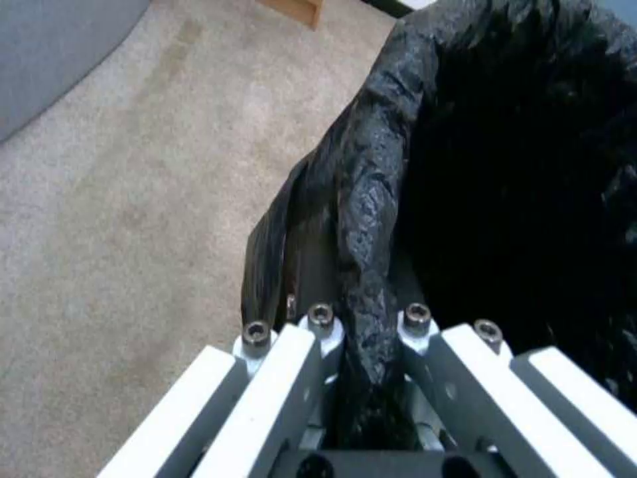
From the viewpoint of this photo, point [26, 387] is fourteen inches away.
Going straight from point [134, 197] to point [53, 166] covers five inches.
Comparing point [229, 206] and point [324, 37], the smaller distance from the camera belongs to point [229, 206].
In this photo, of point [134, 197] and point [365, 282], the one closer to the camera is point [365, 282].
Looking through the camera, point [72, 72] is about twenty-two inches away.
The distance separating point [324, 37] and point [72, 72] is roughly twenty-six inches.
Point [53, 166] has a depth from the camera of nineteen inches.
